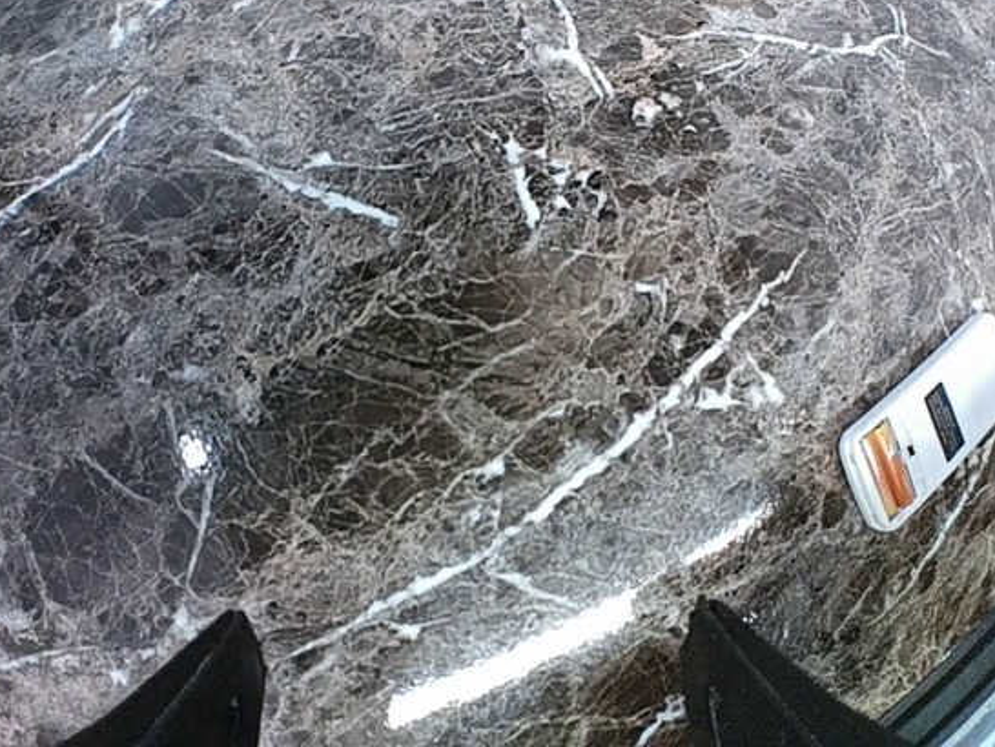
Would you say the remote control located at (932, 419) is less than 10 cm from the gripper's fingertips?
Nope.
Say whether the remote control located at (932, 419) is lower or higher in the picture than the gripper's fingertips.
Higher.
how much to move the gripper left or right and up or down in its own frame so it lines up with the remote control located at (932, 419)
Right 21.9 cm, down 5.5 cm.
